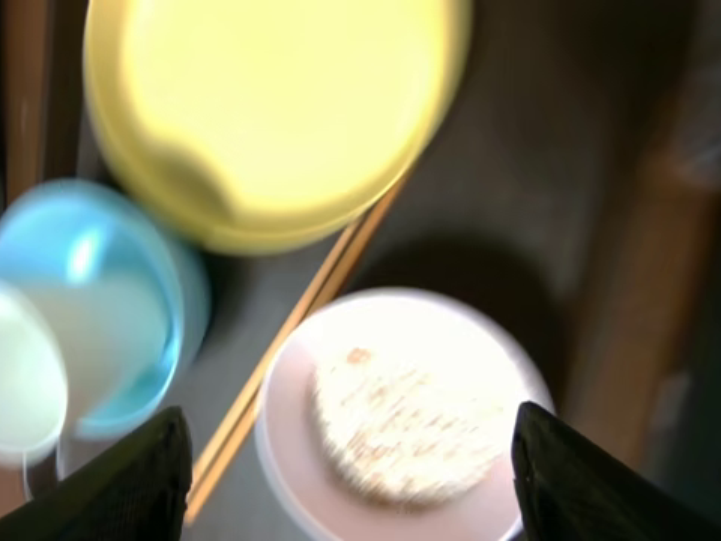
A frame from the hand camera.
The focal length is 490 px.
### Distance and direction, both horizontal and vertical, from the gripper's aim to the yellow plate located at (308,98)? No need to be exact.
Left by 17 millimetres, up by 48 millimetres

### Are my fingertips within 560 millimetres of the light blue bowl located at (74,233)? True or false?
True

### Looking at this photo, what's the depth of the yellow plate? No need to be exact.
233 millimetres

